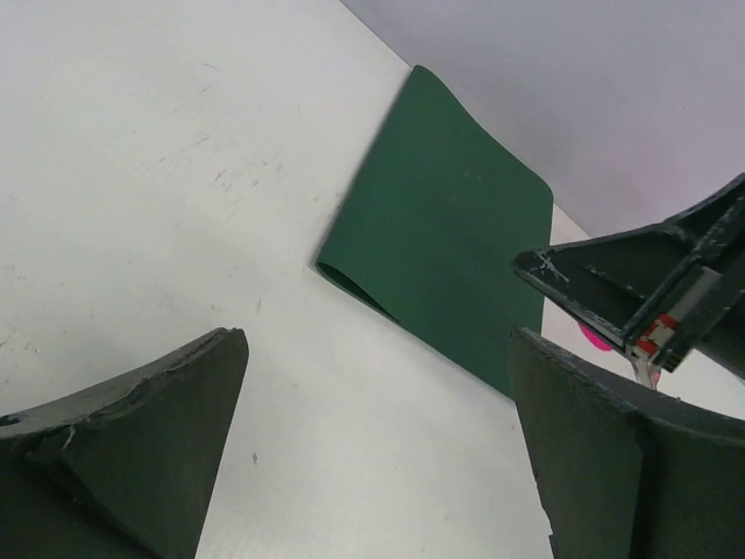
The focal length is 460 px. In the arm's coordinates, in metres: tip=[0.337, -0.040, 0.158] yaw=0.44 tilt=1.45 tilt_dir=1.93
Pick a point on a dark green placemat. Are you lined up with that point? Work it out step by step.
Dark green placemat: at (440, 209)
Spot straight below the gripper: (234, 425)
Gap right in the picture ≈ 0.151 m
Gap up in the picture ≈ 0.215 m
Picture right, in the arm's axes = (cos(yaw), sin(yaw)) = (cos(0.44), sin(0.44)) = (0.905, 0.426)
Picture up, in the arm's axes = (-sin(yaw), cos(yaw)) = (-0.426, 0.905)
Move = gap right × picture right + gap up × picture up = 0.151 × (0.905, 0.426) + 0.215 × (-0.426, 0.905) = (0.045, 0.259) m
New position = tip + move = (0.337, -0.040) + (0.045, 0.259) = (0.382, 0.219) m
Length of the move = √(0.045² + 0.259²) = 0.263 m
Lined up (within 0.02 m)? 0.263 ≥ 0.02, so no
